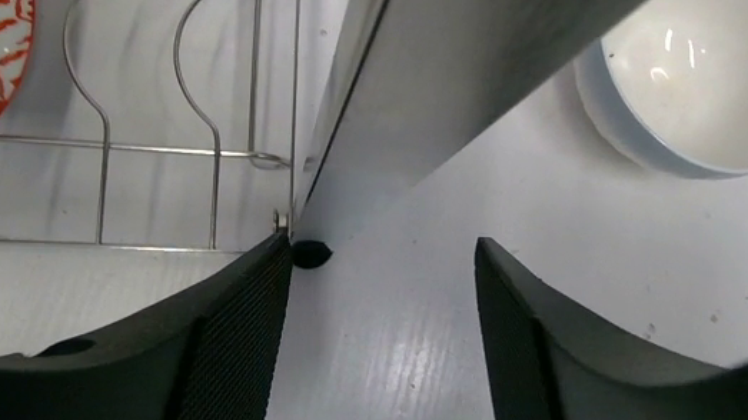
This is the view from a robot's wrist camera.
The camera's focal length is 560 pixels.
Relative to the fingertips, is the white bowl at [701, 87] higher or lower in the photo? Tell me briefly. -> The white bowl at [701, 87] is higher in the photo.
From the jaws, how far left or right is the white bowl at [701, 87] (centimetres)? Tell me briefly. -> 17.1 centimeters right to line up with the white bowl.
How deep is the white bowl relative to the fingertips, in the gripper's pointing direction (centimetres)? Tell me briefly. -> About 15.8 centimeters.
